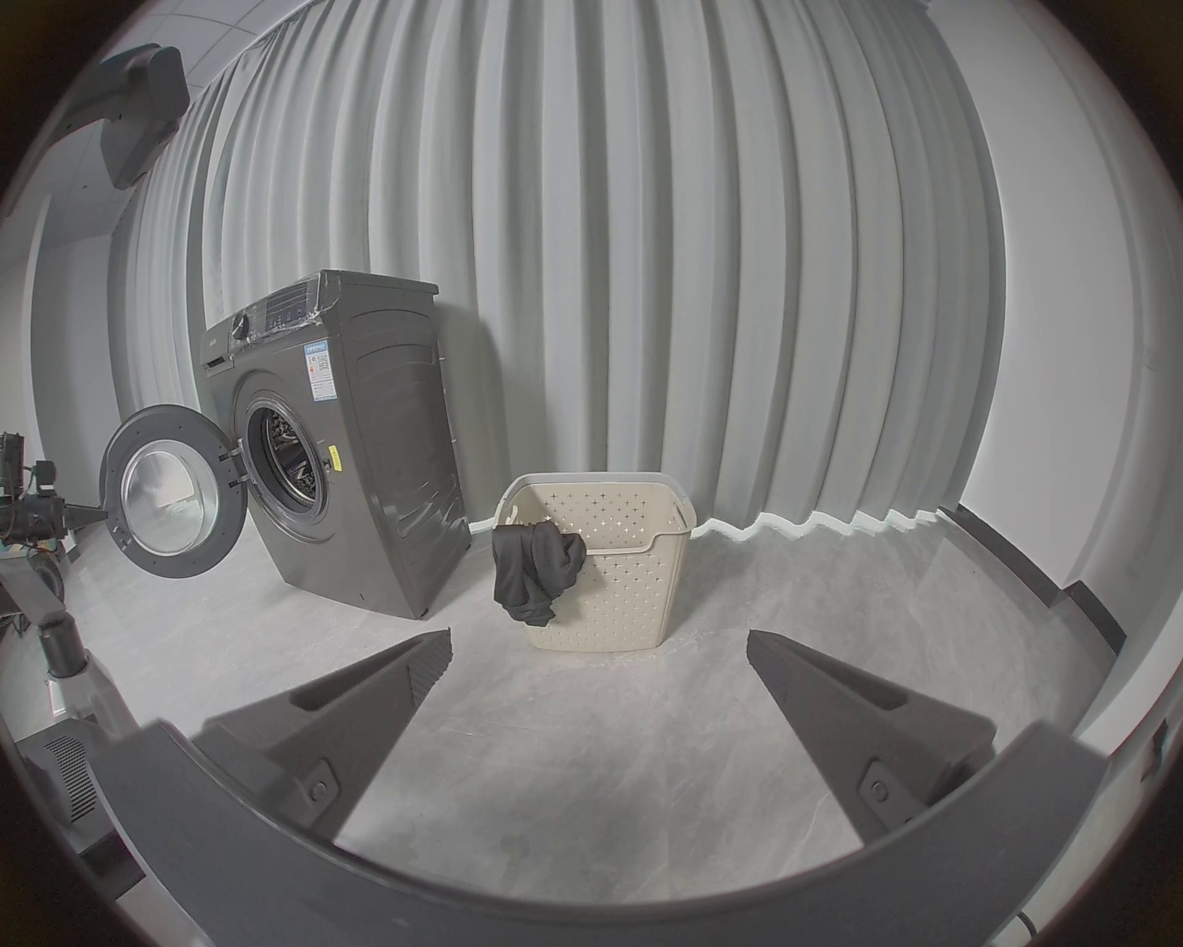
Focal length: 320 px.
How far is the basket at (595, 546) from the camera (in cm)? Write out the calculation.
Actual size ≈ 42.8 cm
Edges: (595, 473), (595, 651)
Apparent size = 651 - 473 = 178 px
Distance from the camera = focal length × actual size / apparent size = 320 × 42.8 / 178 = 76.9 cm
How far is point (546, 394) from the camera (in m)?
1.06
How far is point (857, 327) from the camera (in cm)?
84.4
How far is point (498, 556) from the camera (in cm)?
54.0
